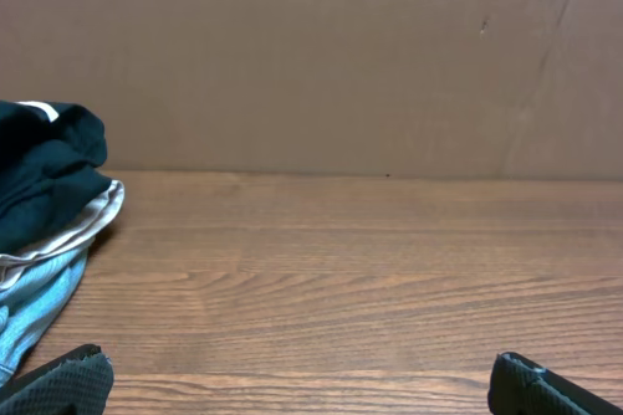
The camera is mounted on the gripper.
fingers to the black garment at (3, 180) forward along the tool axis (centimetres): 22.3
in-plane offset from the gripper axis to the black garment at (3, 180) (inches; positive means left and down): 9.1, 1.3
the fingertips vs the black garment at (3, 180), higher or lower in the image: lower
